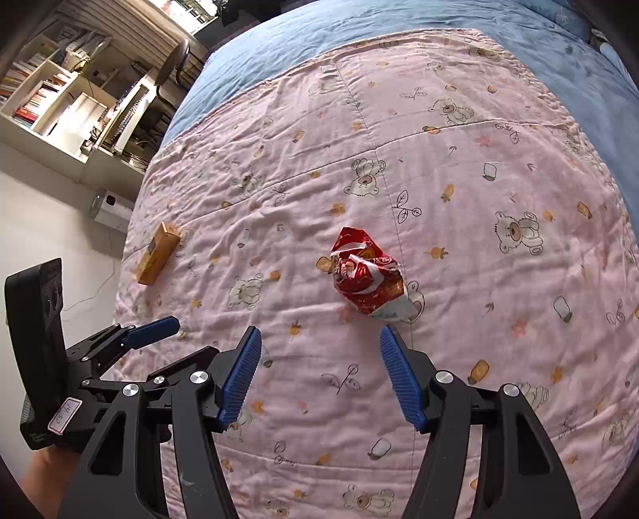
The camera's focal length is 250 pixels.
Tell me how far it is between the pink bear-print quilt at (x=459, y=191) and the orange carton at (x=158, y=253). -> Roughly 463 millimeters in a straight line.
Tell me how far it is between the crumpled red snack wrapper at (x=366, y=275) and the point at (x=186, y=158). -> Roughly 513 millimeters in a straight line.
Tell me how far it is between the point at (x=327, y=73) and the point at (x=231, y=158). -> Roughly 247 millimeters in a straight line.
